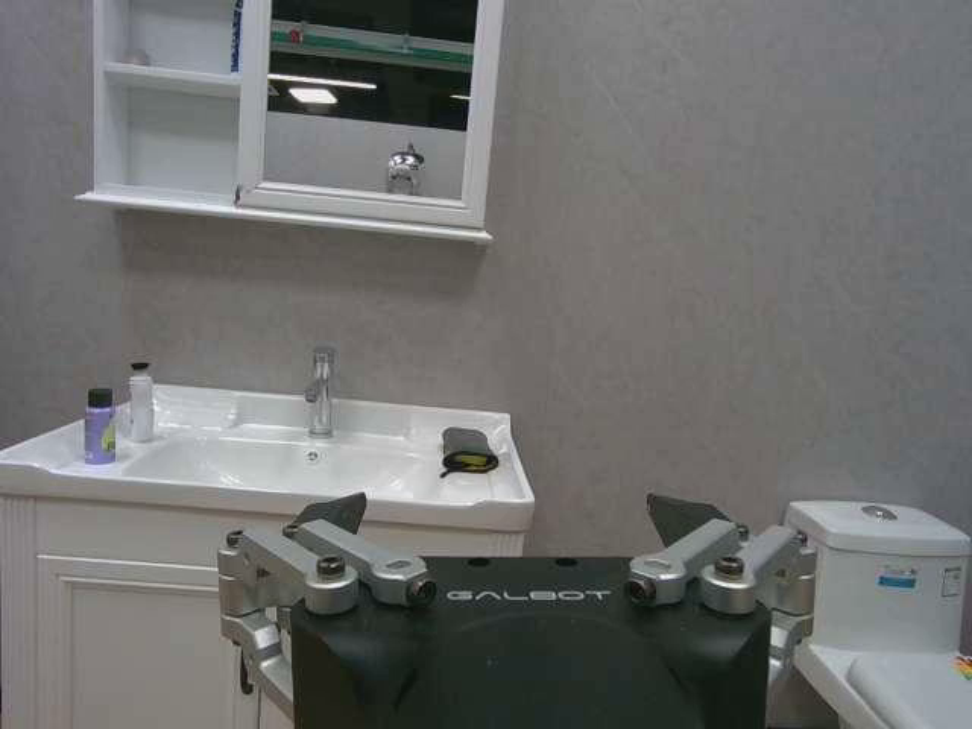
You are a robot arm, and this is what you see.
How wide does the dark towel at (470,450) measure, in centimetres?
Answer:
approx. 9.1 cm
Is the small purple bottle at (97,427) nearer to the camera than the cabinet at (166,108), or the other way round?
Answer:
the small purple bottle
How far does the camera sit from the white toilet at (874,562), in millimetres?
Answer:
approx. 1200 mm
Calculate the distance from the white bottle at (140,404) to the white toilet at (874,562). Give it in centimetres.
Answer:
approx. 147.5 cm
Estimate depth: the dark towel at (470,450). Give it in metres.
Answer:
approx. 1.096 m
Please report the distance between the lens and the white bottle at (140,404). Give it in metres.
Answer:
approx. 1.047 m
